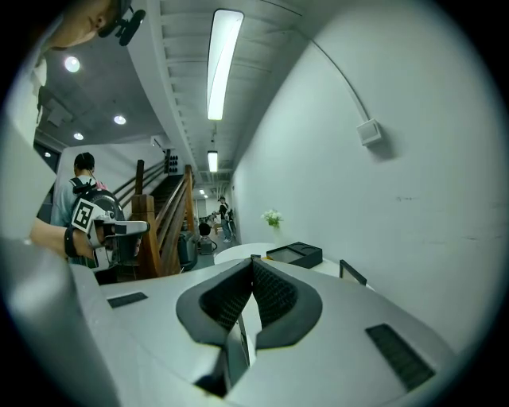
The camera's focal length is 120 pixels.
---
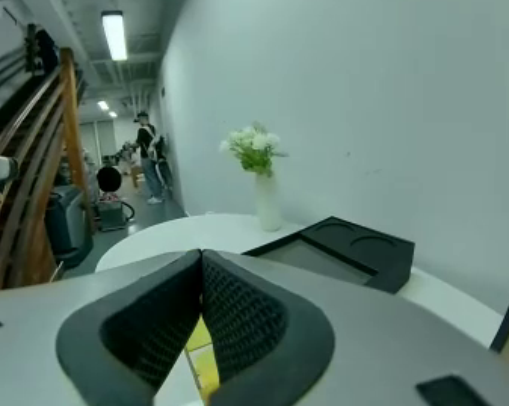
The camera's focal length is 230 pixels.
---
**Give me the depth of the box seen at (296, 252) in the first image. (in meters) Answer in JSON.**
{"estimate_m": 0.63}

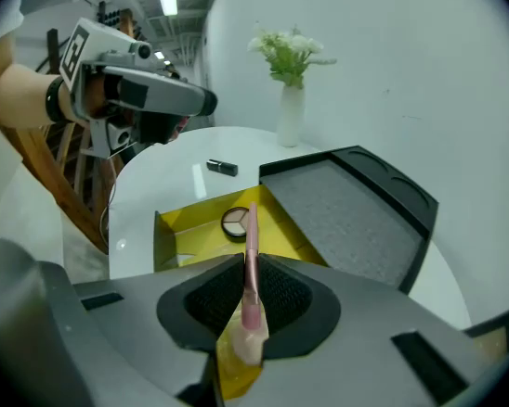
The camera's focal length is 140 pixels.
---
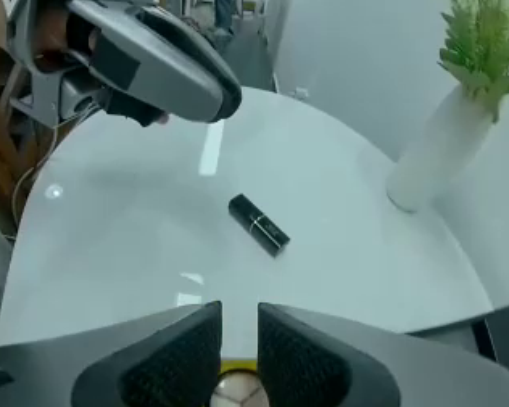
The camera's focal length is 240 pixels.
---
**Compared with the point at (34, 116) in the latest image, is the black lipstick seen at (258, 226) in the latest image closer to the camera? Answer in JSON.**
{"estimate": false}

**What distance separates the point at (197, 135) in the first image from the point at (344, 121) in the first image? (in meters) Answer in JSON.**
{"estimate_m": 2.41}

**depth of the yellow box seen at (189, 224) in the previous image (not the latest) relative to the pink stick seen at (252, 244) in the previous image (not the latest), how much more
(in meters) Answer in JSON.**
{"estimate_m": 0.06}

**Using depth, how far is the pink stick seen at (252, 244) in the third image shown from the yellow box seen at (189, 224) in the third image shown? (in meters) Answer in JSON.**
{"estimate_m": 0.11}

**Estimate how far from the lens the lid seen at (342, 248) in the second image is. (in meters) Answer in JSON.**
{"estimate_m": 0.43}

